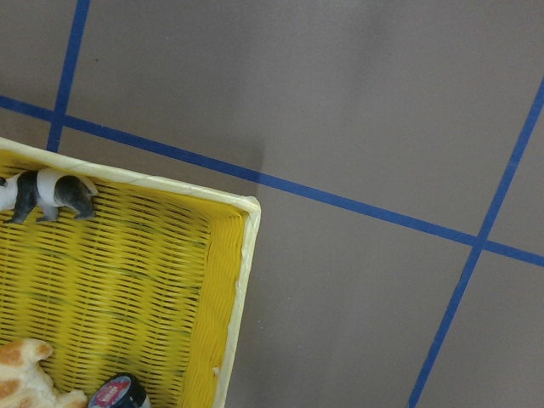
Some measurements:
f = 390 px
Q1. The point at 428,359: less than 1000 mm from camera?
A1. Yes

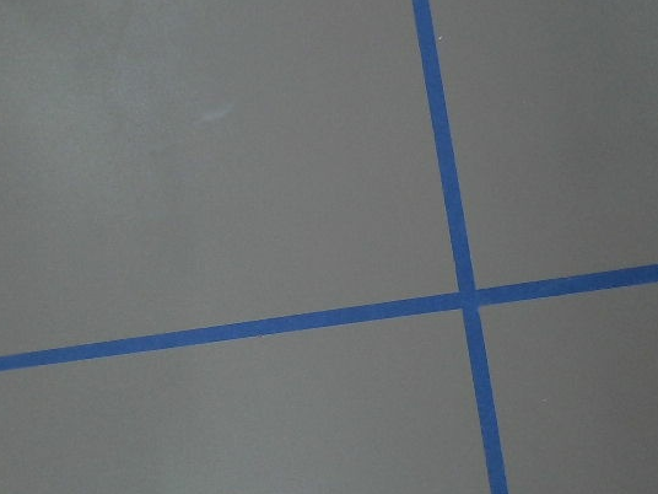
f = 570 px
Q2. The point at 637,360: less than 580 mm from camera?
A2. Yes

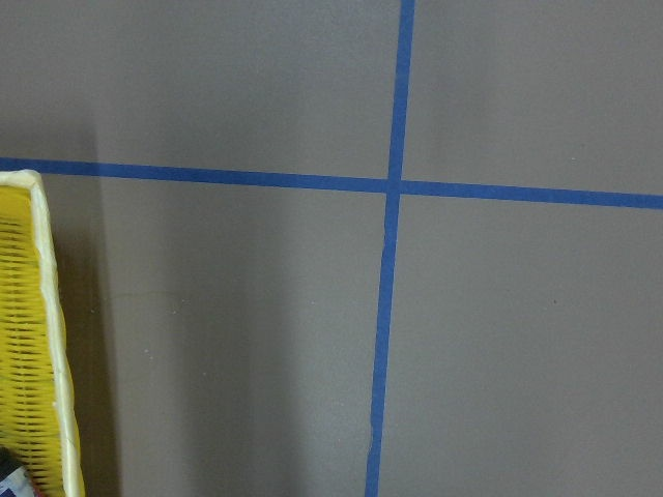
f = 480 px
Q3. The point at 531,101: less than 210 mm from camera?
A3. No

